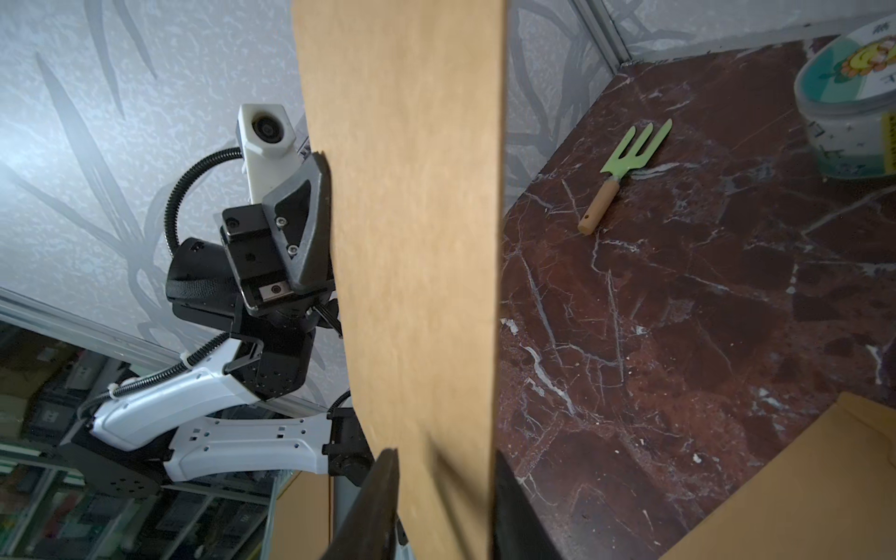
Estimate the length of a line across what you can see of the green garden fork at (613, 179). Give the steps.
Physical size ≈ 19.3 cm
Endpoints: (578, 229), (653, 125)
Size in pixels = √((653 − 578)² + (229 − 125)²) = 128 px
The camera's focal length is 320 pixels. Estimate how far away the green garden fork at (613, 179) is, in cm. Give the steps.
Depth = focal length × physical size ÷ size in pixels = 320 × 19.3 ÷ 128 = 48.2 cm
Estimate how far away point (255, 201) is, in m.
0.242
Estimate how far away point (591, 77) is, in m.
0.652
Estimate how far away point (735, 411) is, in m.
0.266
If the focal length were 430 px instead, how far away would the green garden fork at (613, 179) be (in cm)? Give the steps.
Depth = focal length × physical size ÷ size in pixels = 430 × 19.3 ÷ 128 = 64.8 cm
